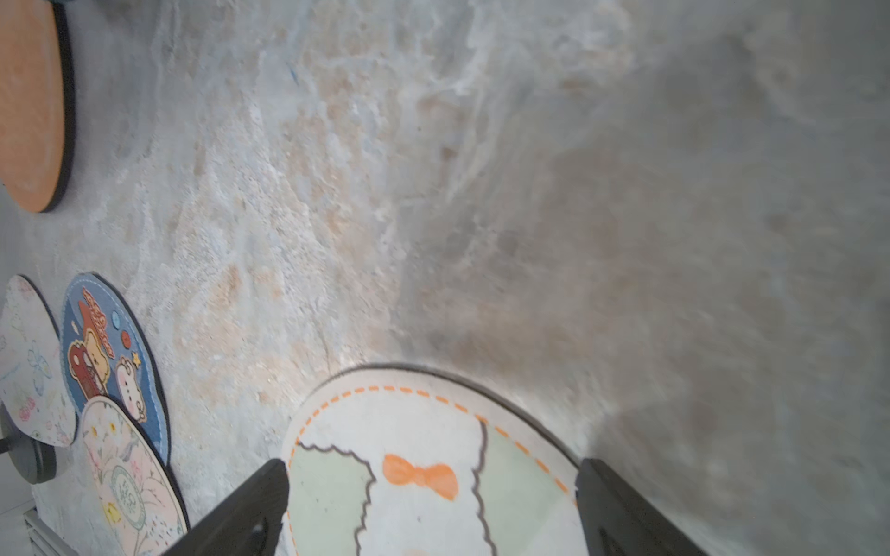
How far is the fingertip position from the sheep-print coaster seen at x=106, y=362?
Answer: 32.9 centimeters
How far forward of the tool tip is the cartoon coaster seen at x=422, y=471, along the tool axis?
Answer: 2.3 centimeters
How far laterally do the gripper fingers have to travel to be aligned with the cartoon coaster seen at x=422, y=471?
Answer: left: 0.6 centimeters
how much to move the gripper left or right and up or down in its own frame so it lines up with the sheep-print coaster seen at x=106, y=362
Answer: left: 28.2 centimeters / down: 8.2 centimeters
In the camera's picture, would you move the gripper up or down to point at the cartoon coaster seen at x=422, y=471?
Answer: down
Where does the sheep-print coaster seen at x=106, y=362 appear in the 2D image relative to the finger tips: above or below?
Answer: above
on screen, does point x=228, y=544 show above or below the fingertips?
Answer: below
